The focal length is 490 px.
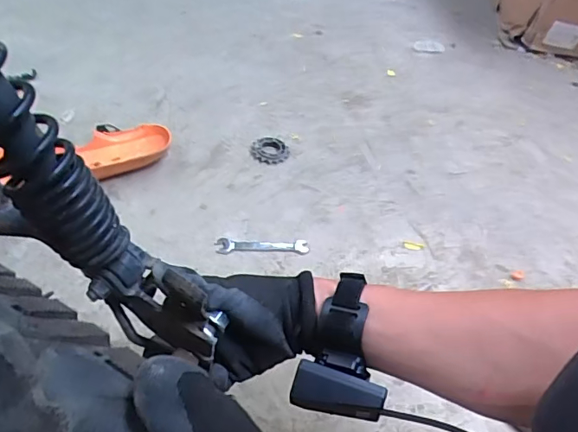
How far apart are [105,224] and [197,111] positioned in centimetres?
64.2

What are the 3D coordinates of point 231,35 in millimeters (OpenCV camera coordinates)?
(-132, -413, 1120)

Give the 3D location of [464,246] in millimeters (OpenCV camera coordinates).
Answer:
(266, 47, 743)

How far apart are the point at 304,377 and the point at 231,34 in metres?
0.935

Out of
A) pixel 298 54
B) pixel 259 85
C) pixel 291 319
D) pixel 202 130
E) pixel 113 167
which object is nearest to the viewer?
pixel 291 319

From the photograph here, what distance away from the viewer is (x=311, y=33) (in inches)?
47.53

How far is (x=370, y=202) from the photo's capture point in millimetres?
797

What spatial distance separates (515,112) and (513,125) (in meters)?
0.057

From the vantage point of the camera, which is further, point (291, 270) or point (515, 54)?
point (515, 54)

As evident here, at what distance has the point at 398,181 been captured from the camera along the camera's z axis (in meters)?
0.850

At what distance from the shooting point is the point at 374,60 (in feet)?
3.735

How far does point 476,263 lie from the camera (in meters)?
0.724

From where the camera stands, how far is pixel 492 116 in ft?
3.342

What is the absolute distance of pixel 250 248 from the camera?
70.0cm

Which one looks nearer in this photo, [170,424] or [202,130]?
[170,424]

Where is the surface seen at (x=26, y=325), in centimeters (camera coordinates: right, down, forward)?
(-9.2, 3.8, 17.2)

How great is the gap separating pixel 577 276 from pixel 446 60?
0.654m

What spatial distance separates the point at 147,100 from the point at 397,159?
491 millimetres

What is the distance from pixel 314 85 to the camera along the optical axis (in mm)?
1044

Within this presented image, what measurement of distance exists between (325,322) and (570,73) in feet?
3.614

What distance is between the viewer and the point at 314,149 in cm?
88.5

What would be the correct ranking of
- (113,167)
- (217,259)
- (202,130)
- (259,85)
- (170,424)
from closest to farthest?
(170,424)
(217,259)
(113,167)
(202,130)
(259,85)

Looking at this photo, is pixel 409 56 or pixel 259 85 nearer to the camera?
pixel 259 85
